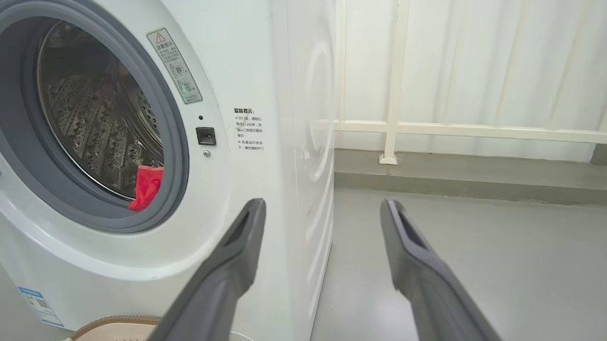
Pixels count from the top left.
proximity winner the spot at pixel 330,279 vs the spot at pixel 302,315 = The spot at pixel 302,315.
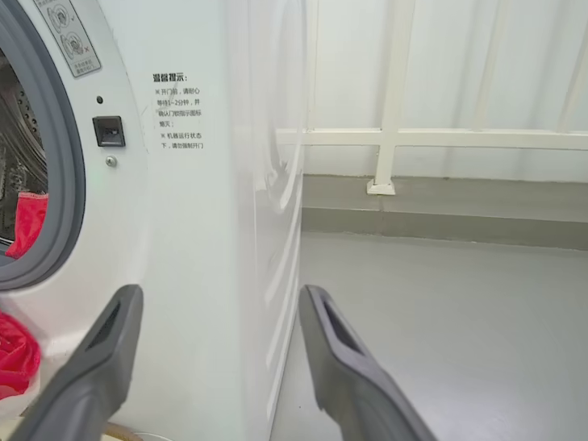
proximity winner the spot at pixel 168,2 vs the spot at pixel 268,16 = The spot at pixel 168,2.
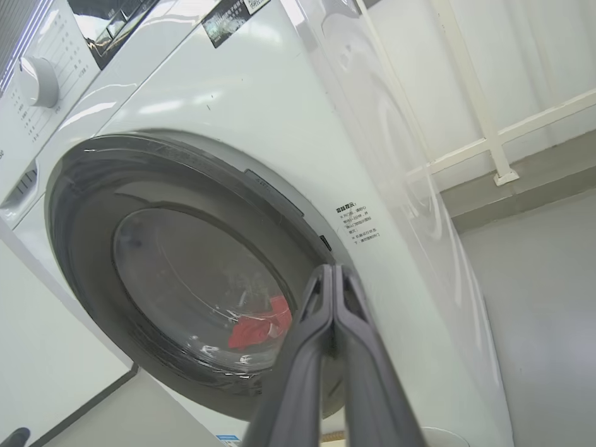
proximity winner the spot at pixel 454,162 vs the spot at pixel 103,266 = The spot at pixel 103,266.
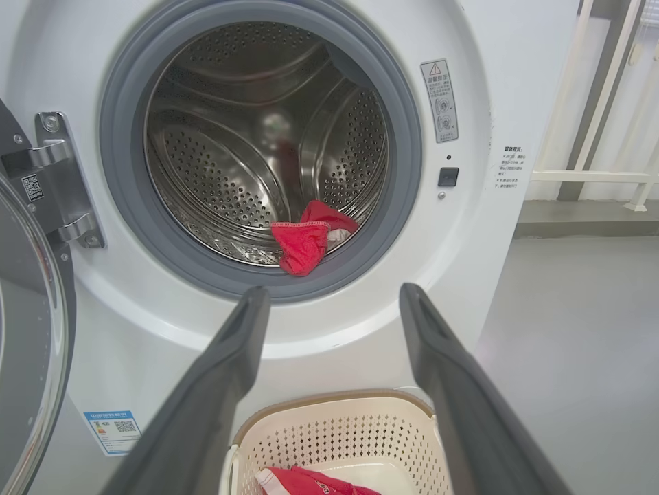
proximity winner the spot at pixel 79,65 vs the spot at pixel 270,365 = The spot at pixel 79,65.
